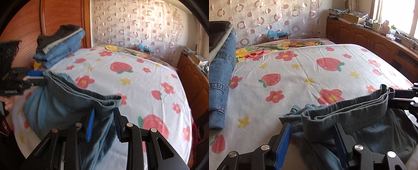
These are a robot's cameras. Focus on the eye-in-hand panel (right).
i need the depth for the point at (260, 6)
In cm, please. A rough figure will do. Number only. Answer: 134
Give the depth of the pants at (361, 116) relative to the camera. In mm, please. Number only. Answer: 134
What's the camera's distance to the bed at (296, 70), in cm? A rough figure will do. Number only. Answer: 27
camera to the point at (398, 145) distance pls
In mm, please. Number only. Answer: 126
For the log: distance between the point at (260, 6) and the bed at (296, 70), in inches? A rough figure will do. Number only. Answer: 71
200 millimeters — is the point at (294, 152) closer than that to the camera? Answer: Yes.
